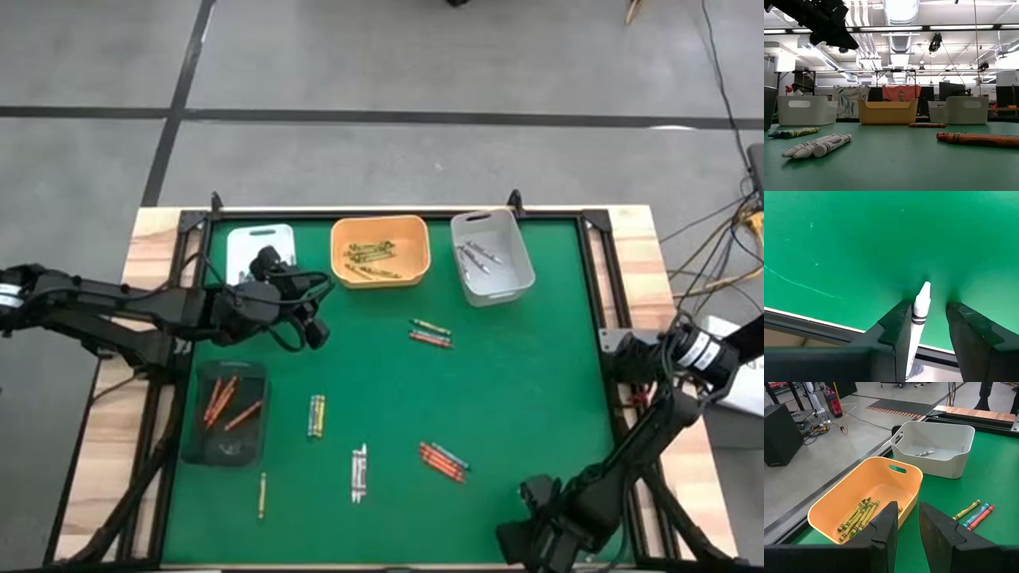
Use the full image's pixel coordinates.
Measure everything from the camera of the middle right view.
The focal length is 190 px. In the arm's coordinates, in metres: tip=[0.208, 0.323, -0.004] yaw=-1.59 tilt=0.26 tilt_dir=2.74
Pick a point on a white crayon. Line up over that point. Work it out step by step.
White crayon: pixel (919, 315)
Spot straight below the gripper: (933, 307)
Gap right in the image ≈ -0.007 m
Gap up in the image ≈ -0.001 m
Image right, in the arm's axes = (cos(yaw), sin(yaw)) = (cos(-1.59), sin(-1.59)) = (-0.019, -1.000)
Image up, in the arm's axes = (-sin(yaw), cos(yaw)) = (1.000, -0.019)
Move = gap right × image right + gap up × image up = -0.007 × (-0.019, -1.000) + (-0.001) × (1.000, -0.019) = (-0.001, 0.007) m
Target = tip + move = (0.208, 0.323) + (-0.001, 0.007) = (0.207, 0.330) m
Length of the move = √((-0.001)² + 0.007²) = 0.007 m
Lined up before moving (within 0.02 m)? 0.007 < 0.02, so yes
